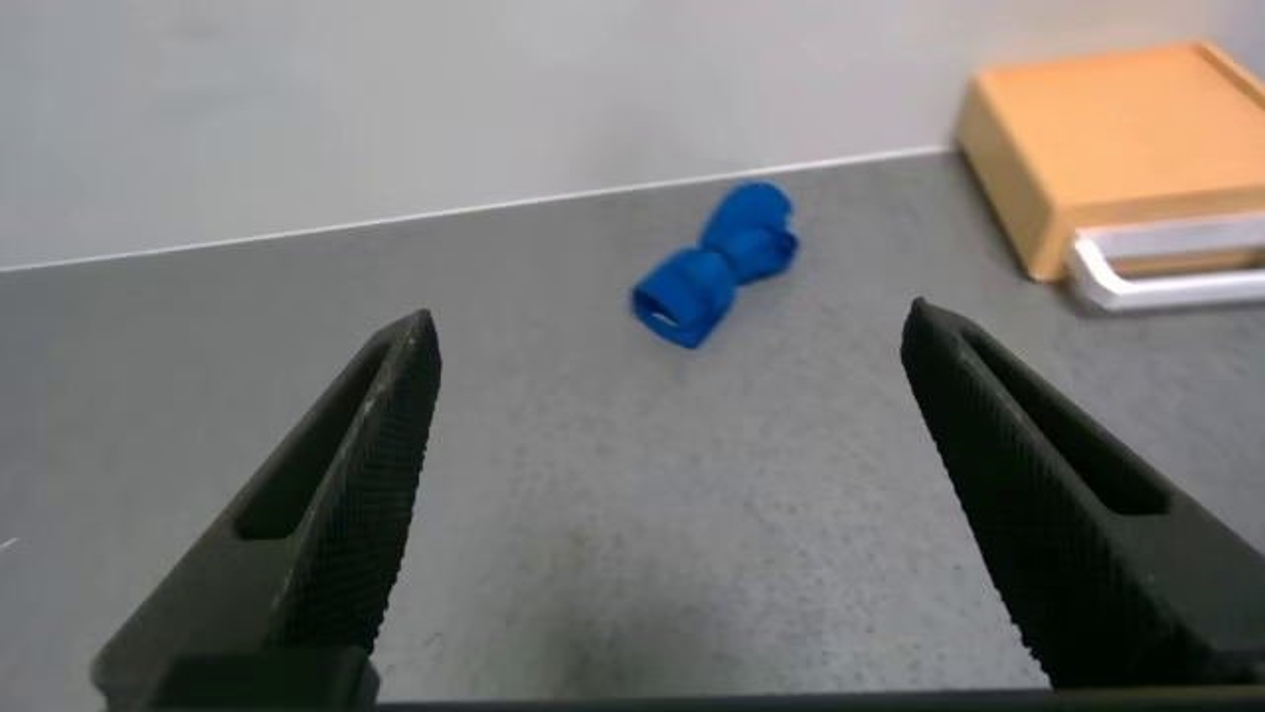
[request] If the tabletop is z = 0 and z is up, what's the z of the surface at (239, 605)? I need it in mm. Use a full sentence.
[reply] Measured up from the tabletop, the surface at (239, 605) is at 348 mm.
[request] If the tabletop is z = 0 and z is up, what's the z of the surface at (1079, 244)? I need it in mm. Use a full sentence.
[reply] Measured up from the tabletop, the surface at (1079, 244) is at 46 mm.
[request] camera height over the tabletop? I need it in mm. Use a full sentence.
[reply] The lens's height over the tabletop is 405 mm.
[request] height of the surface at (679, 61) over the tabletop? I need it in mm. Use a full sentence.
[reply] The surface at (679, 61) is 130 mm above the tabletop.
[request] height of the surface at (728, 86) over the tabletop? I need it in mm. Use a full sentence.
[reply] The surface at (728, 86) is 98 mm above the tabletop.
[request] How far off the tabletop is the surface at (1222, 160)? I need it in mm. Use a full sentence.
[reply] The surface at (1222, 160) is 73 mm above the tabletop.
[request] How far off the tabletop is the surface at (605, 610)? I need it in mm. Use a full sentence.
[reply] Measured up from the tabletop, the surface at (605, 610) is at 0 mm.
